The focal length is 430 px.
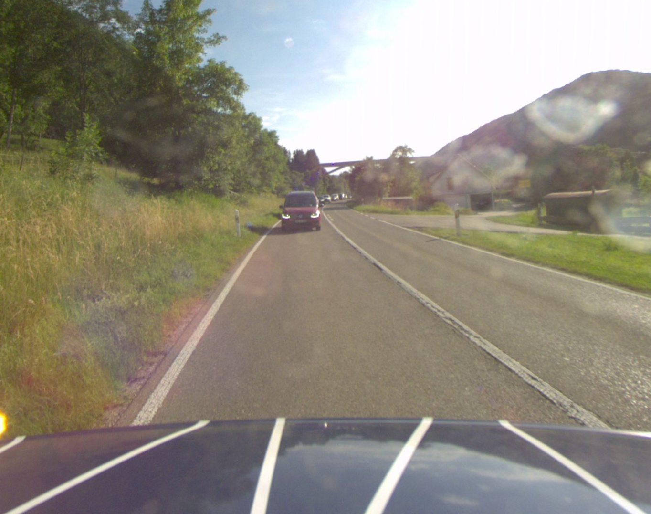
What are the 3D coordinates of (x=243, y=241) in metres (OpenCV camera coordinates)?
(-2.84, -0.52, 14.52)

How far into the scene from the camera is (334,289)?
787 centimetres

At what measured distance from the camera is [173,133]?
23.4 meters

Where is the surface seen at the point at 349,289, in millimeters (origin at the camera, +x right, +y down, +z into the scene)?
(362, 552, 7807)

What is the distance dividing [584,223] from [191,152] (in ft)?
70.7

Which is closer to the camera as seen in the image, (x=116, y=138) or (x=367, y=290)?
(x=367, y=290)

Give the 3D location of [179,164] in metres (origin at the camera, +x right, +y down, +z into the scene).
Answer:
(-8.11, -5.05, 22.76)

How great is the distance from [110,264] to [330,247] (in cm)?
694

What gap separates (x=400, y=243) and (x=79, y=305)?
10231 millimetres

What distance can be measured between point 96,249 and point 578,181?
6432 centimetres

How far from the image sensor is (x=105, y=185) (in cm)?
1774

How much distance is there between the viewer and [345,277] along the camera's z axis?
29.5 ft

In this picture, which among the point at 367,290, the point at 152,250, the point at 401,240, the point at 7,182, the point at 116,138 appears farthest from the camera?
the point at 116,138

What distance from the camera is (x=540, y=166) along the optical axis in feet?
207

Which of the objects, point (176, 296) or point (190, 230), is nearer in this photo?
point (176, 296)

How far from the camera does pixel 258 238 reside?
16.9 m

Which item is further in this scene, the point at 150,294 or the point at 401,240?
the point at 401,240

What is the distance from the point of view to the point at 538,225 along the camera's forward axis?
2580 centimetres

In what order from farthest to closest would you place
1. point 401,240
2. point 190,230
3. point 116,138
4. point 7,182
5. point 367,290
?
point 116,138, point 401,240, point 190,230, point 7,182, point 367,290

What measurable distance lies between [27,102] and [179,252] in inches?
1818

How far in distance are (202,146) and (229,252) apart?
13.3 meters

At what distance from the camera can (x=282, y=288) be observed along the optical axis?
8002mm

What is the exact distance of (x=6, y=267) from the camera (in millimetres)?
6246
